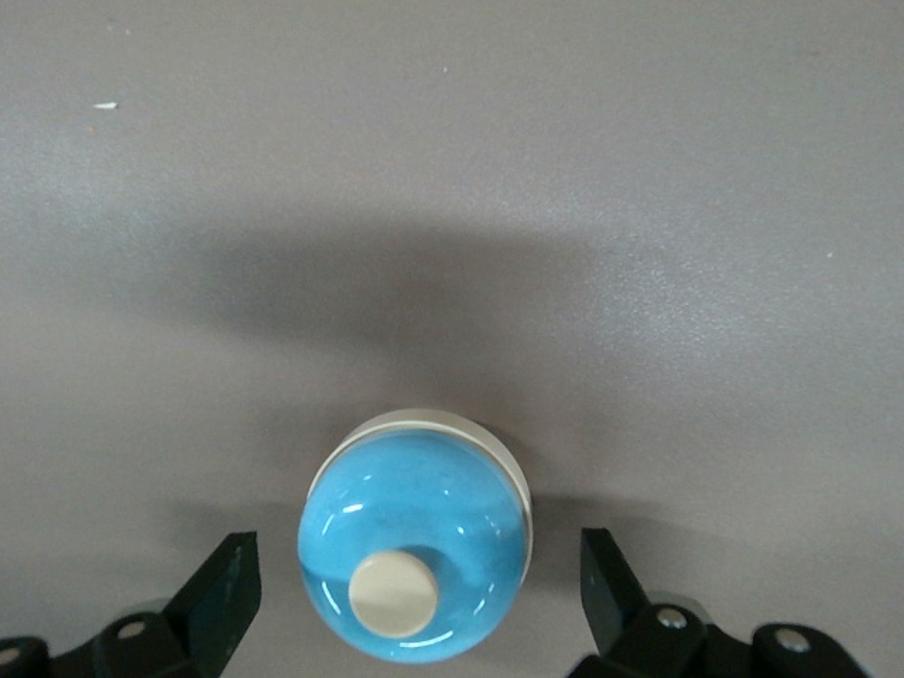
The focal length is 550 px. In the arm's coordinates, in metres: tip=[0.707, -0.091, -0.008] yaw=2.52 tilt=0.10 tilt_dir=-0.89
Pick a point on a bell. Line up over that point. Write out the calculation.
Bell: pixel (415, 540)
Where the gripper would land: (419, 540)
Offset right in the picture ≈ 0.006 m
Offset up in the picture ≈ 0.019 m
Picture right, in the arm's axes = (cos(yaw), sin(yaw)) = (cos(2.52), sin(2.52)) = (-0.813, 0.582)
Picture up, in the arm's axes = (-sin(yaw), cos(yaw)) = (-0.582, -0.813)
Move = offset right * picture right + offset up * picture up = 0.006 * (-0.813, 0.582) + 0.019 * (-0.582, -0.813) = (-0.016, -0.012) m
New position = tip + move = (0.707, -0.091) + (-0.016, -0.012) = (0.691, -0.103) m
Distance to move = sqrt((-0.016)^2 + (-0.012)^2) = 0.02000 m
Lined up before moving (within 0.02 m)? 0.02000 >= 0.02, so no
